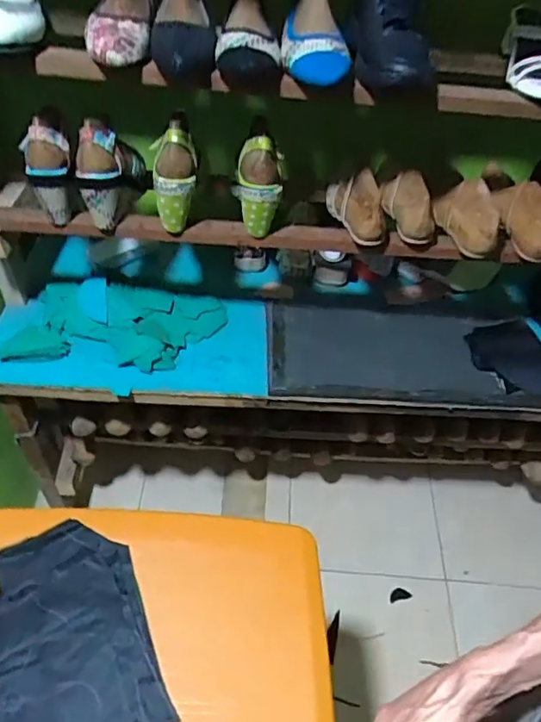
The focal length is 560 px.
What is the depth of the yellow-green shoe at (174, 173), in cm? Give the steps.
Edges: (174, 113), (179, 234)
Actual size across the line of sight ≈ 18.2 cm
Size in the image = √((179 − 174)² + (234 − 113)²) = 121 px
Distance = focal length × actual size ÷ size in the image = 560 × 18.2 ÷ 121 = 84.2 cm
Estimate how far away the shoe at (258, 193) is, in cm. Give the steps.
Edges: (266, 135), (250, 235)
Actual size across the line of sight ≈ 15.4 cm
Size in the image = √((266 − 250)² + (235 − 135)²) = 101 px
Distance = focal length × actual size ÷ size in the image = 560 × 15.4 ÷ 101 = 85.4 cm
